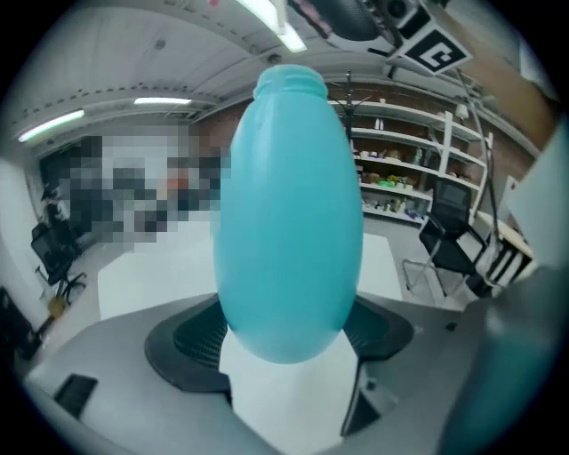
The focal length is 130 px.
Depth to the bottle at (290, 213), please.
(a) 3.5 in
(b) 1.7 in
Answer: (b)
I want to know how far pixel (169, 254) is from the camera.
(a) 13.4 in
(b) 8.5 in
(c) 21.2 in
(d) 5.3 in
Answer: (a)
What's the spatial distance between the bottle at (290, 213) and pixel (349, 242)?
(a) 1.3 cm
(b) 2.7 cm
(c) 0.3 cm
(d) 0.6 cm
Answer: (b)
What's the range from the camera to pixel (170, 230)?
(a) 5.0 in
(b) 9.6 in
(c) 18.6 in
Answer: (c)
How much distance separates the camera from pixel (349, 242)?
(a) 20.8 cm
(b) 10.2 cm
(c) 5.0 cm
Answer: (c)
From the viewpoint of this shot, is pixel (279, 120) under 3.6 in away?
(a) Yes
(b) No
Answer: (a)
